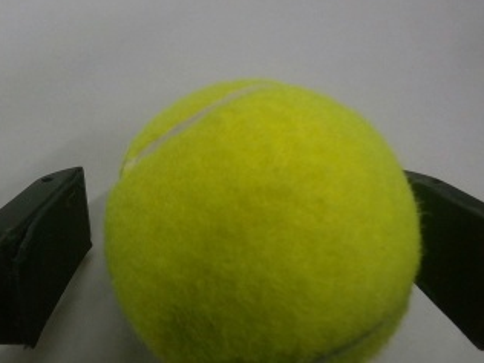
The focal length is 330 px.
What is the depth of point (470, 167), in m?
0.143
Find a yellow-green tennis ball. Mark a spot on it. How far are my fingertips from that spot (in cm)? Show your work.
Where the fingertips would meet: at (227, 185), depth ≈ 11.2 cm
Yellow-green tennis ball: at (261, 222), depth ≈ 4.8 cm
Ahead = object depth - fingertip depth = 4.8 - 11.2 = -6.4 cm
Right of the fingertips ≈ -0.1 cm
Down from the fingertips ≈ 0.4 cm
Distance = √(ahead² + right² + down²) = √((-6.4)² + (-0.1)² + 0.4²) = 6.4 cm
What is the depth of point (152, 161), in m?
0.058
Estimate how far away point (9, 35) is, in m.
0.130
